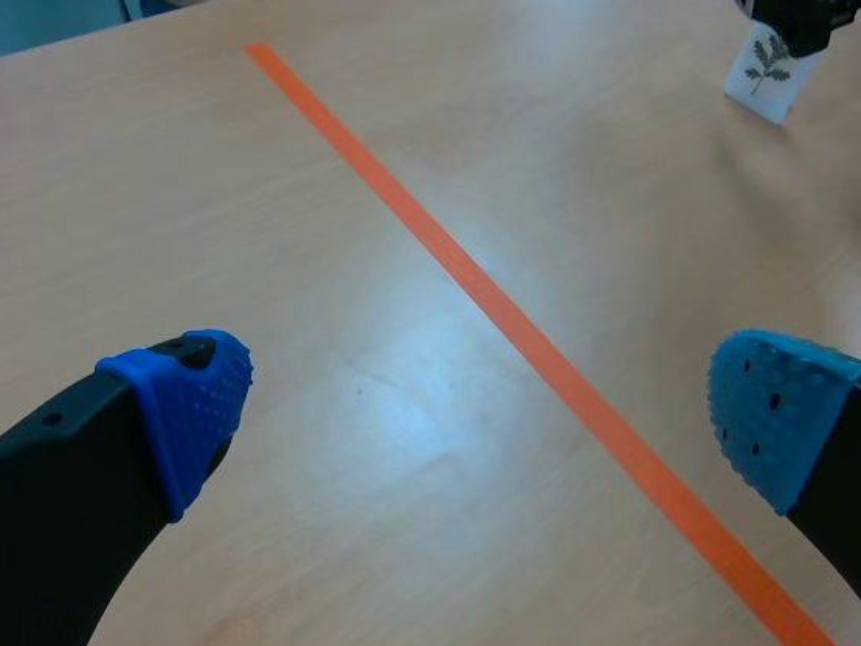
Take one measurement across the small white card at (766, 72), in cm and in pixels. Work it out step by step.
Actual span ~ 5.7 cm
Endpoints: (737, 57), (799, 89)
Span in the image = sqrt((799 - 737)**2 + (89 - 57)**2) = 70 px
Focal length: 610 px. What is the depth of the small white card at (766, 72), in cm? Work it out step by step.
Depth = focal length * actual span / span in the image = 610 * 5.7 / 70 = 49.7 cm
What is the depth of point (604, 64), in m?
0.528
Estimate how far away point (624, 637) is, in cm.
26.9
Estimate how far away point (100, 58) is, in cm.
51.0
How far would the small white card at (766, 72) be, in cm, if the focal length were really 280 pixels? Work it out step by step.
Depth = focal length * actual span / span in the image = 280 * 5.7 / 70 = 22.8 cm
